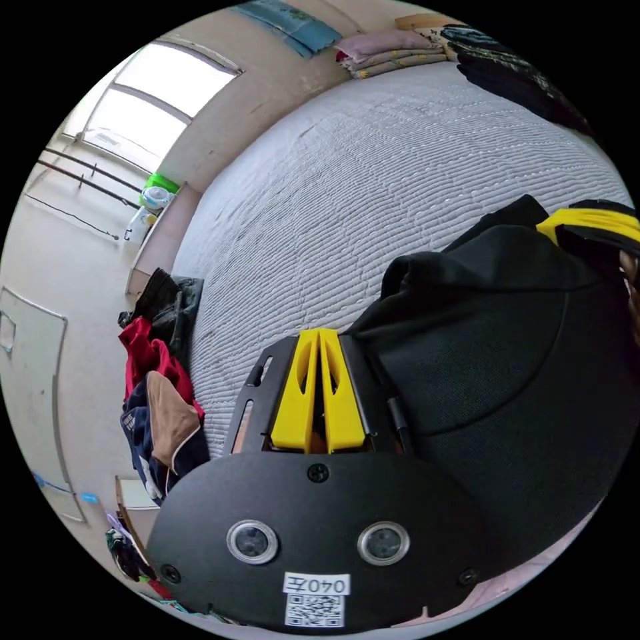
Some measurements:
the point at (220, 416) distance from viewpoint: 272 millimeters.
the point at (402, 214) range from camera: 192 millimeters.
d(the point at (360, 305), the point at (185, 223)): 1954 millimeters.
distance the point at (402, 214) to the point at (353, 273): 98 millimeters.
